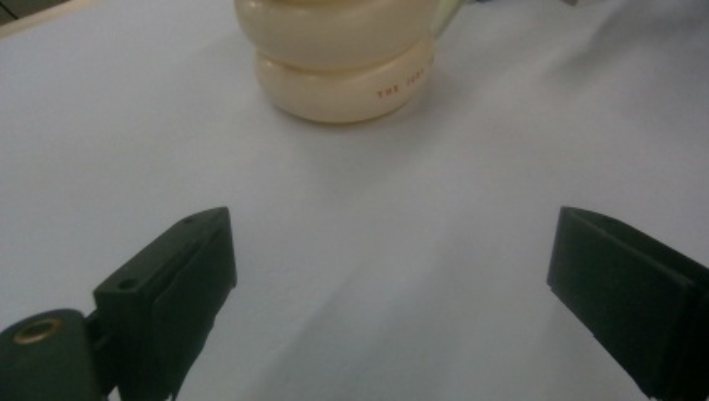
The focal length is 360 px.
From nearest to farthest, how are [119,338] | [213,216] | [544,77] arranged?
[119,338] → [213,216] → [544,77]

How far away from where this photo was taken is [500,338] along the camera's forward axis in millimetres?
126

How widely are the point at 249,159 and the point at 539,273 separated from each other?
14.4cm

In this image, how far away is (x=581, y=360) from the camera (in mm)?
120

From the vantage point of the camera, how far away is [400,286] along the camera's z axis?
0.462 feet

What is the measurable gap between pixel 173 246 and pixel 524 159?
16.0cm

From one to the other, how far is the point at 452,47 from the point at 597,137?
0.359ft

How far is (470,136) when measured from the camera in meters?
0.19

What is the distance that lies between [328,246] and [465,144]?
0.291 feet

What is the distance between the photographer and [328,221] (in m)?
0.16

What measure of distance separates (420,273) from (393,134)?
82 mm

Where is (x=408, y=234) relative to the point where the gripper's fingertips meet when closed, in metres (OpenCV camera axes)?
(0.013, 0.007, 0.041)

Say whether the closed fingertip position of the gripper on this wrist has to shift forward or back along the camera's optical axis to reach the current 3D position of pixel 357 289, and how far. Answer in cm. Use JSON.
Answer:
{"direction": "forward", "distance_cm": 2.8}

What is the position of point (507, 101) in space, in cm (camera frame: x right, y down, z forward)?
(8.6, -5.6, 20.4)

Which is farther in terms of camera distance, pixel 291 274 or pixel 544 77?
pixel 544 77

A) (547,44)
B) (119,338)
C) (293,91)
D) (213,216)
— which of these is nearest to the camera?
(119,338)

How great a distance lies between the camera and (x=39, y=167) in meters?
0.20

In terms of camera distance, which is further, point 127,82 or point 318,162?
point 127,82

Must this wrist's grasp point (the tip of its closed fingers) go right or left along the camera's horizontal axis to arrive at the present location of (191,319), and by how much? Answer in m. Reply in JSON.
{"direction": "left", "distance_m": 0.042}

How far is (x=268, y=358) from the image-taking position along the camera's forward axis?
128 millimetres

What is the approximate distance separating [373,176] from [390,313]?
6.8 cm

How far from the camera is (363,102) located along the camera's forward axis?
180mm

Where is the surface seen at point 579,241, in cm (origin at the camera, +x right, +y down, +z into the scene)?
(5.1, 0.9, 8.2)

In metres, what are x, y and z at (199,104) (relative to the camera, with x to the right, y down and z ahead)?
(-0.096, -0.059, 0.222)

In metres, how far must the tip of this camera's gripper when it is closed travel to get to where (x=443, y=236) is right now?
0.05

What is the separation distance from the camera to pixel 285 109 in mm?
197

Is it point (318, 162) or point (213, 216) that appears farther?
point (318, 162)
